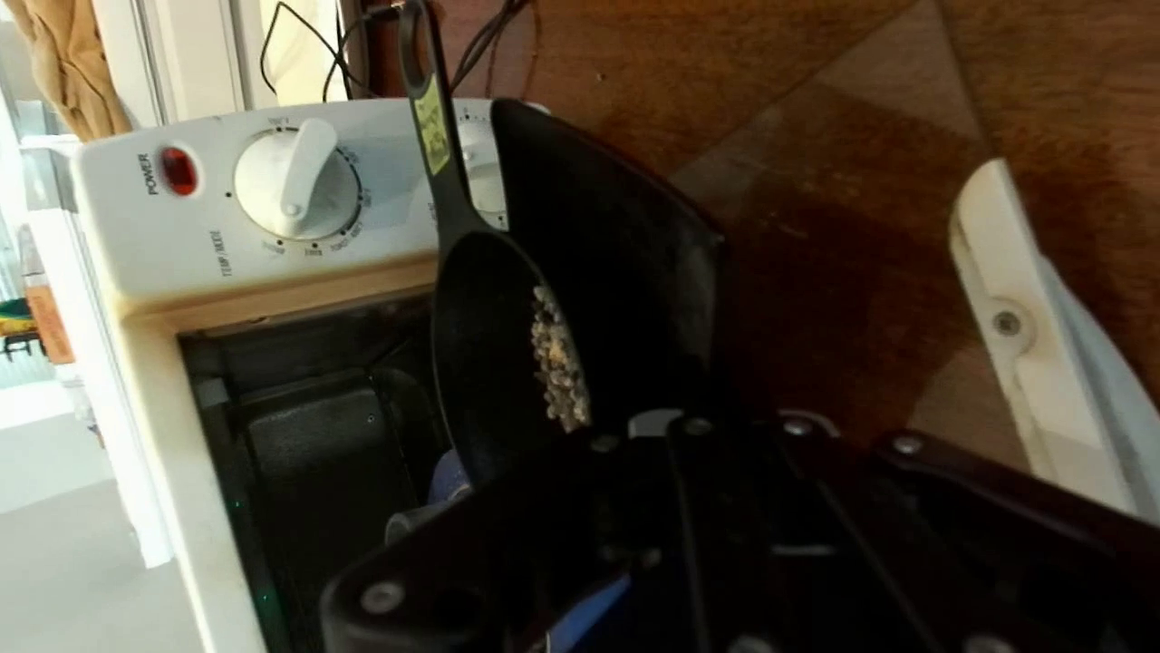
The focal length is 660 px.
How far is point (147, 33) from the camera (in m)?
1.381
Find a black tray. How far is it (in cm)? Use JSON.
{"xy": [626, 245], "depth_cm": 16.7}
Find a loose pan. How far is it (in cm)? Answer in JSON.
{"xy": [488, 341], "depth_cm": 22.6}
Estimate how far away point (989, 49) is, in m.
0.178
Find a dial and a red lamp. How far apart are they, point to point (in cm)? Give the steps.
Dial: pixel (296, 183), depth ~ 21.6 cm
Red lamp: pixel (178, 170), depth ~ 21.5 cm
Difference in the image plane ~ 3.8 cm
Depth difference = 21.6 - 21.5 = 0.1 cm
Distance = sqrt(difference in the image plane**2 + depth difference**2) = sqrt(3.8**2 + 0.1**2) = 3.8 cm
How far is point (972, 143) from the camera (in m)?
0.186
